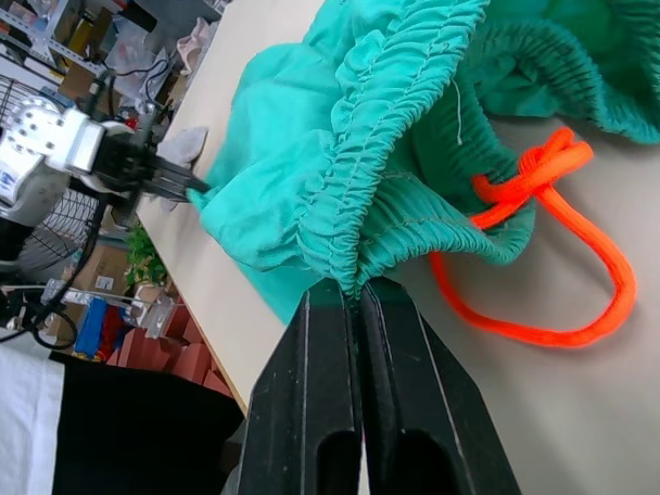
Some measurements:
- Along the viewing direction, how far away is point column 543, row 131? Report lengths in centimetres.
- 16.4 centimetres
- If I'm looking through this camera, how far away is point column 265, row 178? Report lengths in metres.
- 0.133 metres
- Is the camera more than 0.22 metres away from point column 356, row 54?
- No
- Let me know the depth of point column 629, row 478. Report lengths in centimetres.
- 11.1 centimetres
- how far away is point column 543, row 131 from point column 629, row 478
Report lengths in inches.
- 4.6 inches
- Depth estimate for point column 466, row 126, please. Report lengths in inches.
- 5.8 inches
